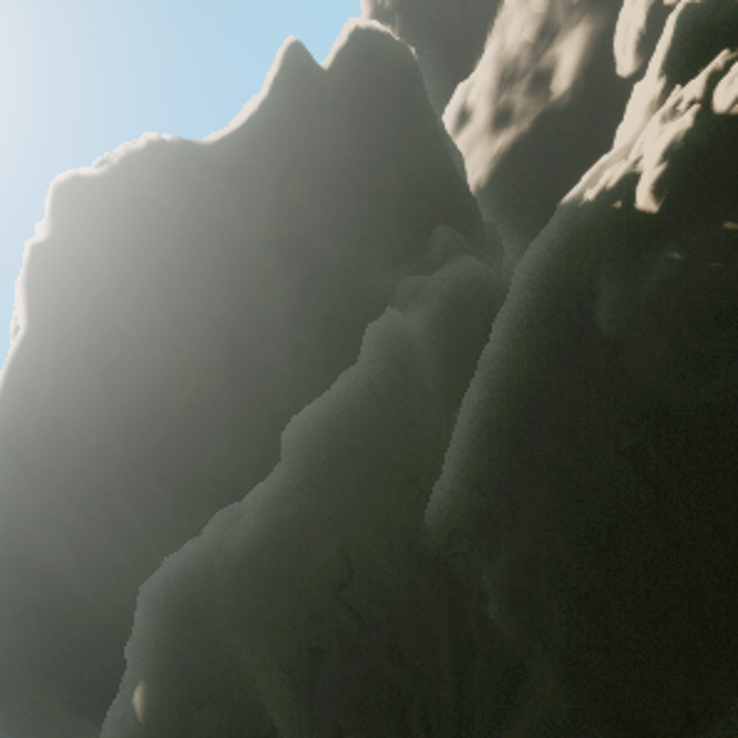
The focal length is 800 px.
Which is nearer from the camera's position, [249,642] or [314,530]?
[249,642]

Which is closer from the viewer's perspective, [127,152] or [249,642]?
[249,642]

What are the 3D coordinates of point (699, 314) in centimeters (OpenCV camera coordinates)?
(663, -100, 1643)

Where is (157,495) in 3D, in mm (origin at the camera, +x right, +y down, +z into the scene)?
(-10342, 6284, 38175)

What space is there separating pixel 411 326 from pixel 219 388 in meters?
13.7

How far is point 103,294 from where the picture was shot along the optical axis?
4163cm

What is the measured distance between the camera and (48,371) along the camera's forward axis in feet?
138

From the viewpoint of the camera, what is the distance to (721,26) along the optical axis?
797 inches

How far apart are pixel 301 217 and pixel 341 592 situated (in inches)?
1184

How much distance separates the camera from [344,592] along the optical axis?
2097cm

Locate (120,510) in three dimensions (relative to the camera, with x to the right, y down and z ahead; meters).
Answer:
(-12.62, 7.27, 39.49)

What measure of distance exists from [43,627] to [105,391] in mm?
14819

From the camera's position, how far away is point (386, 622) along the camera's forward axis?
20.7 m

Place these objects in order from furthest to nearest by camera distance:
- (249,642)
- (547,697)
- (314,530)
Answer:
(314,530)
(249,642)
(547,697)

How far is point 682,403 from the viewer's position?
59.5 ft

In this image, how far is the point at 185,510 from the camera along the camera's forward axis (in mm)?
37698

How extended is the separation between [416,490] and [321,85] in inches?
1302

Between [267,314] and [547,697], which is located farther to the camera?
[267,314]

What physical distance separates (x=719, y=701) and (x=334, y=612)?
9.69 metres

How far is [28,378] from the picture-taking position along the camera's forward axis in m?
41.8

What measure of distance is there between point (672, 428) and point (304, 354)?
2677 cm

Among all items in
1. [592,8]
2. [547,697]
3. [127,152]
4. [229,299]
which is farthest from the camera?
[592,8]

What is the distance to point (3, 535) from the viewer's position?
44102mm
